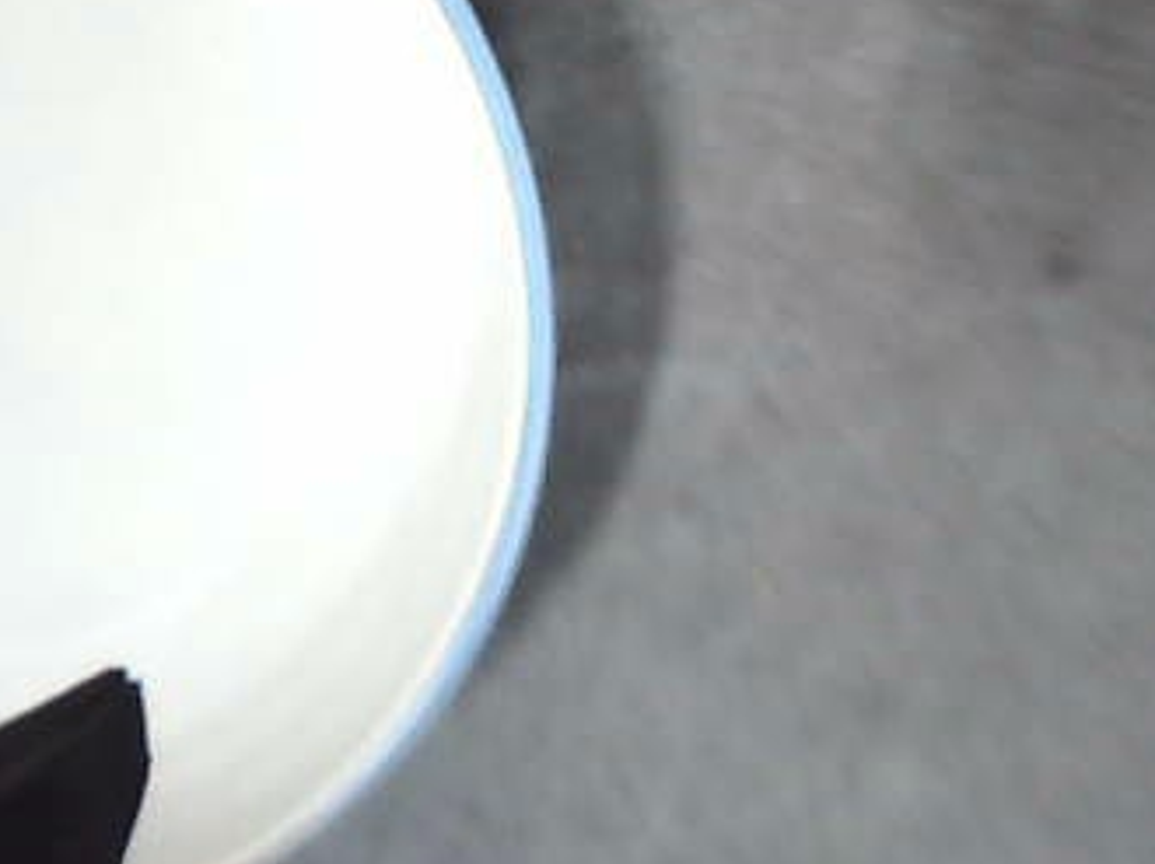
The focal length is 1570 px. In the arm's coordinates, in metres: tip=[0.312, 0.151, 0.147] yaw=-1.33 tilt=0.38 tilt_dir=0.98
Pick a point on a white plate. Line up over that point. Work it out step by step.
White plate: at (71, 271)
Spot straight below the gripper: (936, 461)
Offset right in the image ≈ -0.138 m
Offset up in the image ≈ 0.027 m
Image right, in the arm's axes = (cos(yaw), sin(yaw)) = (cos(-1.33), sin(-1.33)) = (0.238, -0.971)
Image up, in the arm's axes = (-sin(yaw), cos(yaw)) = (0.971, 0.238)
Move = offset right × image right + offset up × image up = -0.138 × (0.238, -0.971) + 0.027 × (0.971, 0.238) = (-0.007, 0.140) m
New position = tip + move = (0.312, 0.151) + (-0.007, 0.140) = (0.305, 0.291) m
Length of the move = √((-0.007)² + 0.140²) = 0.140 m
Lined up before moving (within 0.02 m)? 0.140 ≥ 0.02, so no
